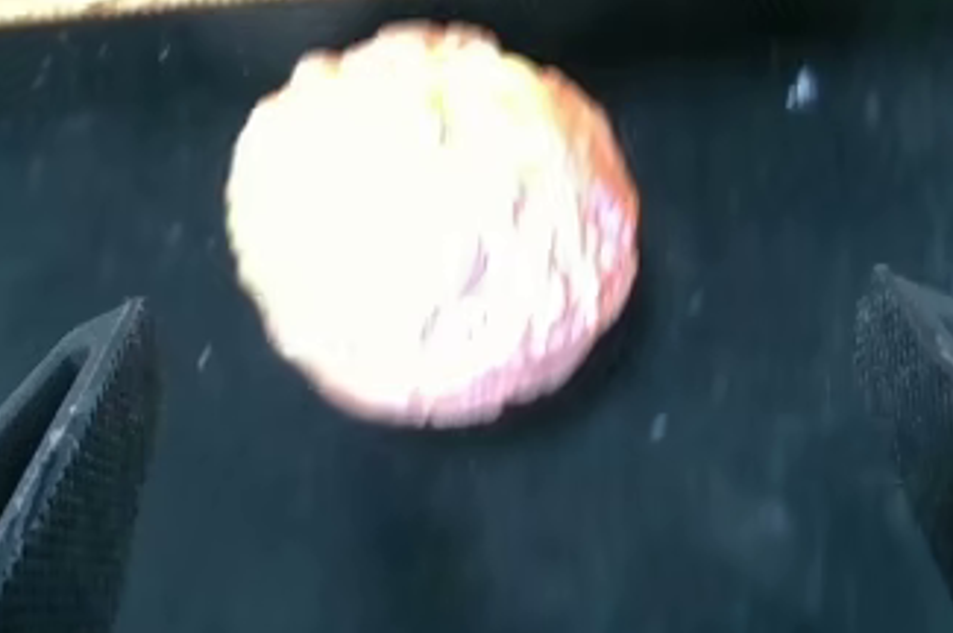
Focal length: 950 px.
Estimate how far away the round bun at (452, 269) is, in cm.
17.4
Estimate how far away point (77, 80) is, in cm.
20.7
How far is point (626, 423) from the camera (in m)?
0.211
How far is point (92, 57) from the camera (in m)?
0.207
